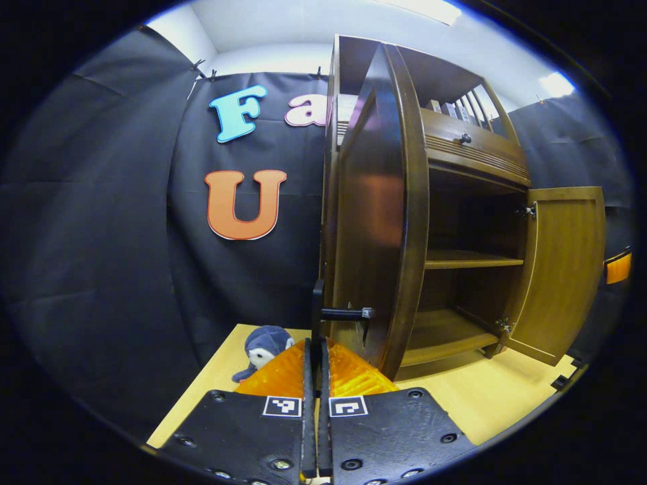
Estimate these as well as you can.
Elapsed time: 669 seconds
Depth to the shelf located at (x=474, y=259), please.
Roughly 16.2 in
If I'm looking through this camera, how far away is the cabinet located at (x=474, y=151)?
Roughly 13.6 in
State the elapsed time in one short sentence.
The elapsed time is 669 seconds.
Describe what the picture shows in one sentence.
A robot gripper is in front of a dark brown wooden cabinet with open doors, with a plush toy on a pale surface and colourful letters on a black curtain behind.
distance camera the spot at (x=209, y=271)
Roughly 29.2 in
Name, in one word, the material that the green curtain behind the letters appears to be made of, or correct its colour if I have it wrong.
Black
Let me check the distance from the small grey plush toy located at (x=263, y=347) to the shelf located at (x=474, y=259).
Roughly 19.3 in
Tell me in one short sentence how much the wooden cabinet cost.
I can't tell the cabinet's price from a photo.
